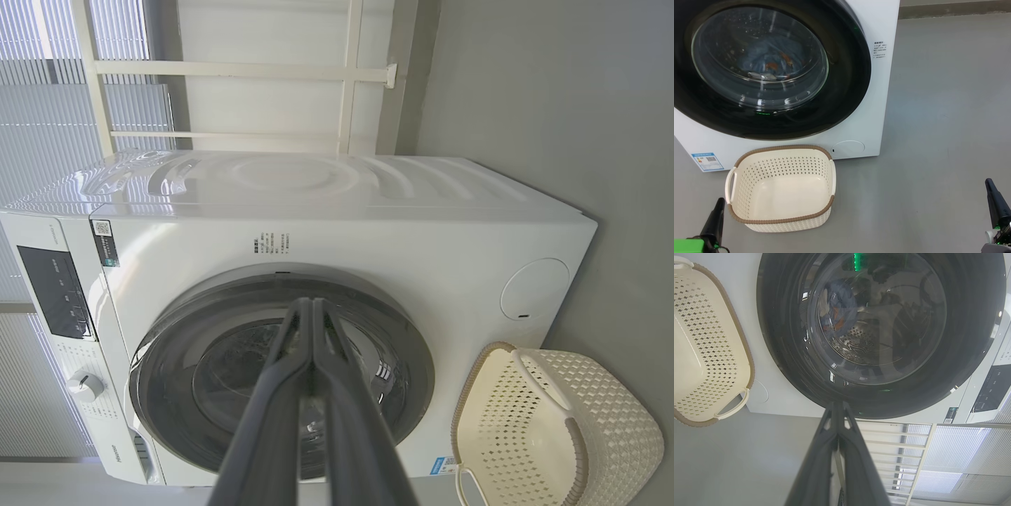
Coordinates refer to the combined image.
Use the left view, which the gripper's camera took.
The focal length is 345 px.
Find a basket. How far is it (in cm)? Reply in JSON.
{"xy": [548, 436], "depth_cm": 54.6}
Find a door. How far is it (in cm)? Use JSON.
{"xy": [161, 373], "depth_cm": 47.8}
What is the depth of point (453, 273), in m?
0.451
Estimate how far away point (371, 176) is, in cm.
56.9
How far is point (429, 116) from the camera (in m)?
0.936
